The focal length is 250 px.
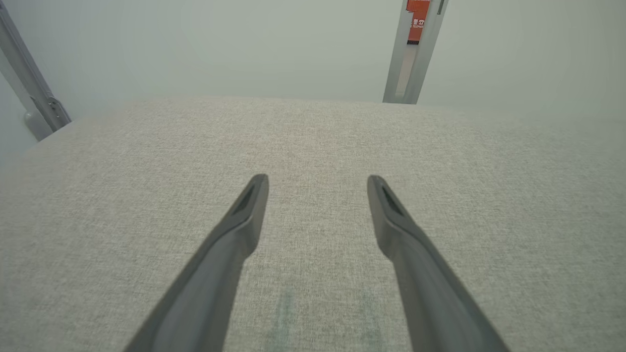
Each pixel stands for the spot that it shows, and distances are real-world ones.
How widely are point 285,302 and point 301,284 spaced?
0.048ft

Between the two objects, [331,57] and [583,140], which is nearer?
[583,140]

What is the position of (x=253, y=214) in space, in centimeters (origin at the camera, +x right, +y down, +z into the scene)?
(-2.0, 1.3, 8.3)

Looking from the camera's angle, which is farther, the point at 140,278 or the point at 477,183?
the point at 477,183

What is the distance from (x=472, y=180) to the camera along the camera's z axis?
9.18 inches

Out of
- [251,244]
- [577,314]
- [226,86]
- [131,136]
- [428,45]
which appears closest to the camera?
[251,244]

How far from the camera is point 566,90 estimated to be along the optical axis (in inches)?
25.10

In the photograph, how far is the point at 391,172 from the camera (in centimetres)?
23.9

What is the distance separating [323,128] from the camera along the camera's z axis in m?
0.30

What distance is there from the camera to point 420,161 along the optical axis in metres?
0.25

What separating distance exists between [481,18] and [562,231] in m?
0.57

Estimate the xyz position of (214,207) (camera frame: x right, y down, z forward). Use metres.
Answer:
(-0.081, 0.026, 0.202)

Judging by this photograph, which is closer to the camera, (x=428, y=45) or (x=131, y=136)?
(x=131, y=136)

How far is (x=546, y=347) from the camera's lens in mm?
135

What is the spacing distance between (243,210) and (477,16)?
71.3 cm

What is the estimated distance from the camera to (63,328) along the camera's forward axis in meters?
0.14

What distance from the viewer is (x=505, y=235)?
0.19 metres

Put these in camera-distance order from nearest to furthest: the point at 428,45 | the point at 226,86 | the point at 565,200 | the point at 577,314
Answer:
the point at 577,314, the point at 565,200, the point at 428,45, the point at 226,86

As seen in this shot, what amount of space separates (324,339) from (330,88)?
0.61 metres

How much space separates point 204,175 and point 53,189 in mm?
142

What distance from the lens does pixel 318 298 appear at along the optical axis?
153 millimetres

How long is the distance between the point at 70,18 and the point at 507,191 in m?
0.92

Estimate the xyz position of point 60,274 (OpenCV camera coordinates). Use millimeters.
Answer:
(-172, 67, 157)
